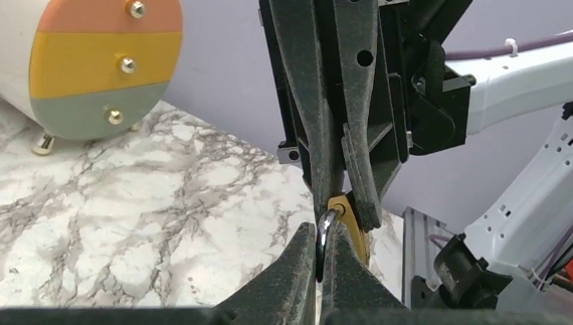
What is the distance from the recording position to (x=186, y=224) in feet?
1.939

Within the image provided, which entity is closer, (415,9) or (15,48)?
(415,9)

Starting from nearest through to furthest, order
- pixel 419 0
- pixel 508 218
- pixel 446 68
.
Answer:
pixel 419 0
pixel 446 68
pixel 508 218

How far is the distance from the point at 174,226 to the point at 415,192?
480 millimetres

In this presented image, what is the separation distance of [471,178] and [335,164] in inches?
27.56

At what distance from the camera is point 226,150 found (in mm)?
793

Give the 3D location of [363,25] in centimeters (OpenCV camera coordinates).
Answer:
(3.7, -6.6, 20.8)

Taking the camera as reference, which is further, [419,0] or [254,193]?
[254,193]

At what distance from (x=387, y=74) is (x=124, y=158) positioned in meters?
0.525

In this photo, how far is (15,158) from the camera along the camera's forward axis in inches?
22.88

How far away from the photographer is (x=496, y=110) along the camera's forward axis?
351 mm

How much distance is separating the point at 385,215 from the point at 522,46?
1.627 ft

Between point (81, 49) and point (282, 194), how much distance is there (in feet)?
1.163

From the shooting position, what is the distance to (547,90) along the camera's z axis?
13.99 inches

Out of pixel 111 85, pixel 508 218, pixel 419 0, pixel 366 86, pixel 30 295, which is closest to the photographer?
pixel 366 86

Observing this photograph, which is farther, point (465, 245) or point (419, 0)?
point (465, 245)

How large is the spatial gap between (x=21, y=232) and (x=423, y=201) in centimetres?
65.6

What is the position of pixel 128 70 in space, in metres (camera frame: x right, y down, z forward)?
(-0.203, -0.118, 0.601)

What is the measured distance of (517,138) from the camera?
0.751 meters

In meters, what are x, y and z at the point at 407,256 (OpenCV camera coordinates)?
(0.207, 0.160, 0.721)

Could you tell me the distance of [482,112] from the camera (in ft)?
1.140

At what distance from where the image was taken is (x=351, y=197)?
17.8 cm

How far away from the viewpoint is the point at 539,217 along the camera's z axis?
45.1cm
